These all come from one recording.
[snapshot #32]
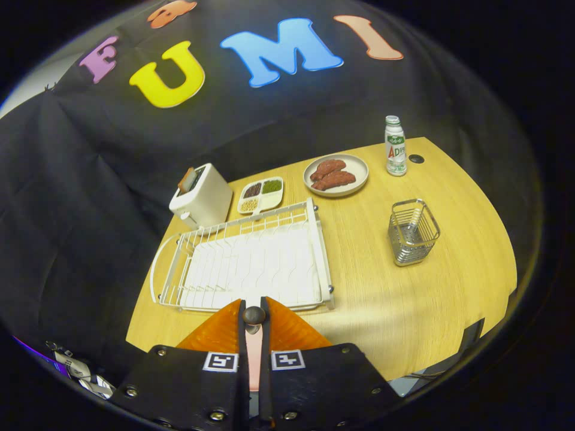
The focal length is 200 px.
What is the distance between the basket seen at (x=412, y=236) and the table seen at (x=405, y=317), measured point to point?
7.2 in

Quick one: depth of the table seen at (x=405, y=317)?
9.9 in

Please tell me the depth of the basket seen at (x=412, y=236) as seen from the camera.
13.5 in

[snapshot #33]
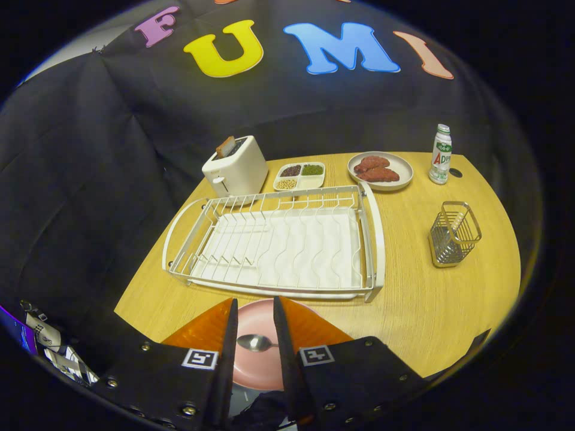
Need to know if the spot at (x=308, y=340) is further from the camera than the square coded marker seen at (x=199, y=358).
yes

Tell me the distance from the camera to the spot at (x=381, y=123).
23.1 in

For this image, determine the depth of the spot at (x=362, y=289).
8.9 in

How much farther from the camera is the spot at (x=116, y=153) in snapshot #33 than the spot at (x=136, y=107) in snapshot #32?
4.2 in

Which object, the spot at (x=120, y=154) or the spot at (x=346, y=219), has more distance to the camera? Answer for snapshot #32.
the spot at (x=120, y=154)

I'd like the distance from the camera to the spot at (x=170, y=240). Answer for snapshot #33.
20.6 in

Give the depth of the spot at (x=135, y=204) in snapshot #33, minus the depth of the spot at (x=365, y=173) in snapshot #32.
7.4 in

